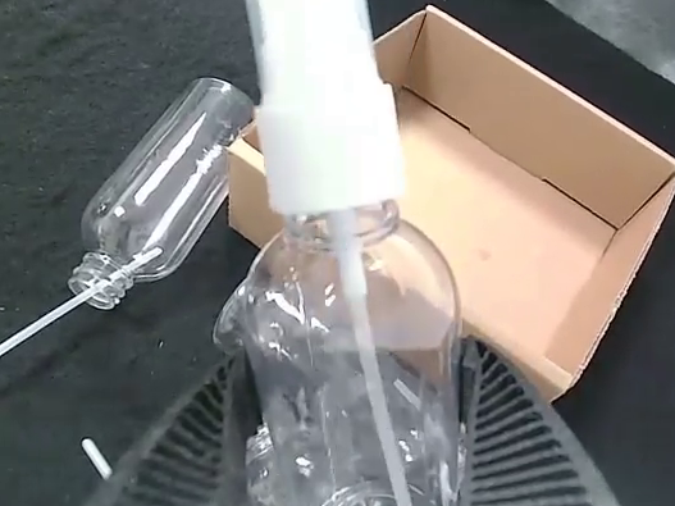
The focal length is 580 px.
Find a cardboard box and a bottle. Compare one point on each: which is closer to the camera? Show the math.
Cardboard box: at (541, 196), depth ≈ 32.6 cm
Bottle: at (151, 212), depth ≈ 22.9 cm
Depths: 22.9 < 32.6
Closer: bottle
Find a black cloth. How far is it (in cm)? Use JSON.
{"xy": [72, 60], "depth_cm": 30.5}
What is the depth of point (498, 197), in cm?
31.7
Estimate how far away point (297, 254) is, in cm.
11.4
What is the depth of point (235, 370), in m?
0.12
